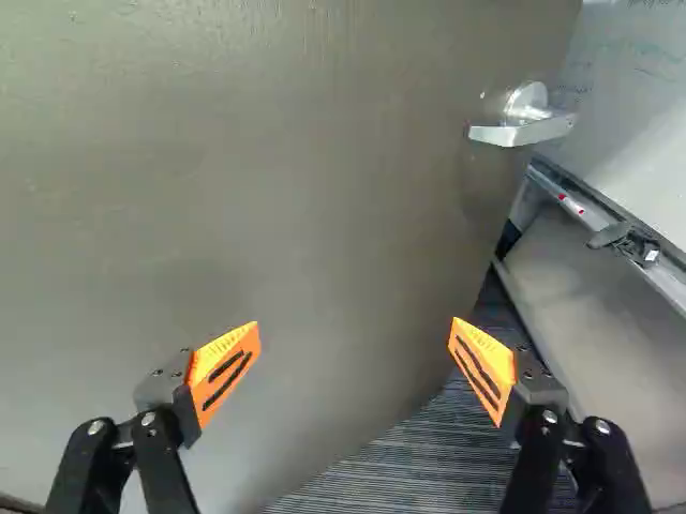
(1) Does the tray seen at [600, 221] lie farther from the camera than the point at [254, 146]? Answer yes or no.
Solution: Yes.
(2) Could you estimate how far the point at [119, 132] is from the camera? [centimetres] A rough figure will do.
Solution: Depth: 20 cm.
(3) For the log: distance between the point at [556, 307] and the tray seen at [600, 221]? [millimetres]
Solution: Approximately 493 mm.
